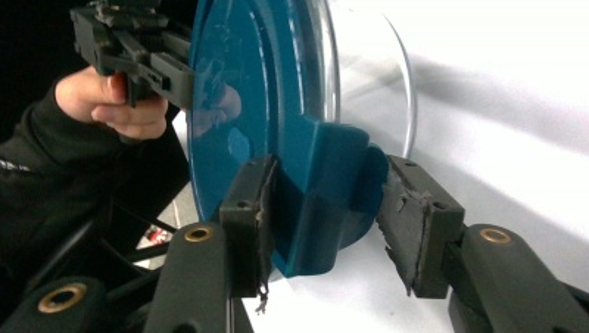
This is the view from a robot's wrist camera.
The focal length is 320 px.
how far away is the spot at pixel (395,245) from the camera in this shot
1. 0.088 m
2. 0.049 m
1
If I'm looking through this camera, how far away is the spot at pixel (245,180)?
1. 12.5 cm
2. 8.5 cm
2
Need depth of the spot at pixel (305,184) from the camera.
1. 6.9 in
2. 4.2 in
2
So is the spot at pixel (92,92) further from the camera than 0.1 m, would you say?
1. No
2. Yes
2
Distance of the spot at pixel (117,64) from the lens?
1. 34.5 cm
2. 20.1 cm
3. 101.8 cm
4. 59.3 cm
2
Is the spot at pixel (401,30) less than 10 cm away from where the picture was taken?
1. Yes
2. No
2
